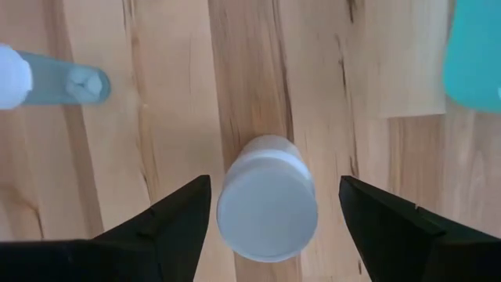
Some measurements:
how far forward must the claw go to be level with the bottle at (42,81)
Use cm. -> 1.4 centimeters
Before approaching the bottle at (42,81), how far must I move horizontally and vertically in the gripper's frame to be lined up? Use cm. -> left 10.2 centimeters and up 4.2 centimeters
